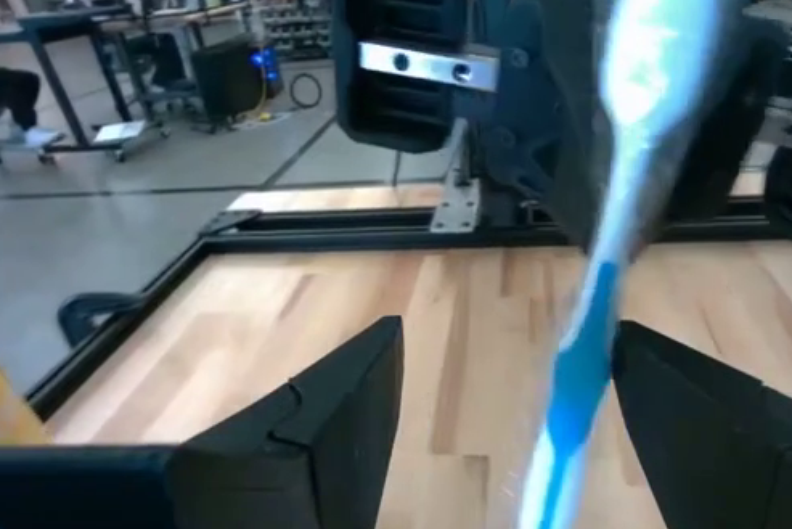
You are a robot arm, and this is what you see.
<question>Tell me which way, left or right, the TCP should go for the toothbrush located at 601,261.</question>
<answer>right</answer>
